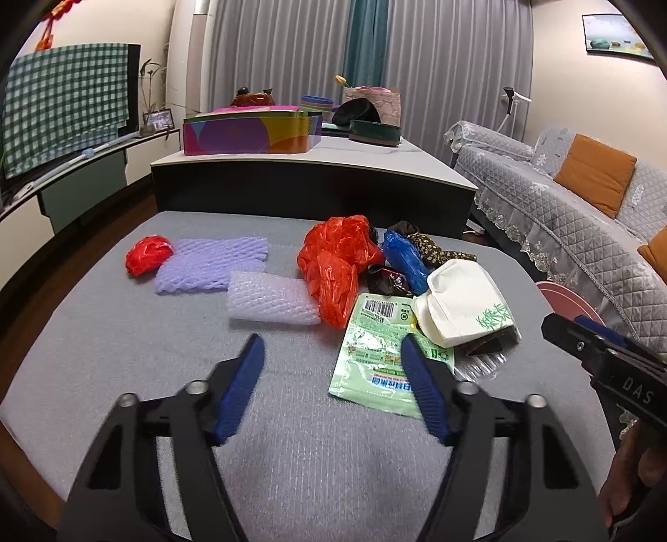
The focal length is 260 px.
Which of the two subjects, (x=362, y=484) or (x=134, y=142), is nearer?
(x=362, y=484)

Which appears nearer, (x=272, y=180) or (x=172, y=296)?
(x=172, y=296)

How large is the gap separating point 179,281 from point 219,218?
0.181 metres

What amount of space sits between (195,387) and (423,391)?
80 mm

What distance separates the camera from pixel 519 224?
33.08 inches

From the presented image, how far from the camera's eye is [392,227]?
0.334m

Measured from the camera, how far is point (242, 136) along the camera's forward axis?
37.0cm

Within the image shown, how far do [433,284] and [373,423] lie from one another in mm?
138

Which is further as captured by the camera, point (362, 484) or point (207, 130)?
point (207, 130)

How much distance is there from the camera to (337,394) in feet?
0.574

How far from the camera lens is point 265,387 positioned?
17.9 cm

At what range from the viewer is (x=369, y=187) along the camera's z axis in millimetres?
374

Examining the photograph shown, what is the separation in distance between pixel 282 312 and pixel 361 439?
12.4cm

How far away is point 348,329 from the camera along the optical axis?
0.212m

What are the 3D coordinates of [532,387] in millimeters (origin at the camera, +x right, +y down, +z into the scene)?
(198, 115, 178)

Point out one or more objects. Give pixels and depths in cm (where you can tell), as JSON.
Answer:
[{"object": "red plastic bag", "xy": [338, 263], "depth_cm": 23.4}, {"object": "grey mat", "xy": [125, 355], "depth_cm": 17.2}, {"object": "low table", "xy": [375, 163], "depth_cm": 39.1}, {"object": "pale foam net", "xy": [271, 300]}, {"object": "small red wad", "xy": [148, 254], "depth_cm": 25.5}, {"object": "quilted grey sofa", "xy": [584, 234]}]

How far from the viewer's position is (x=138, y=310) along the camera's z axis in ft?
0.715

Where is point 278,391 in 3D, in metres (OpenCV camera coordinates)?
(-0.042, 0.091, 0.177)
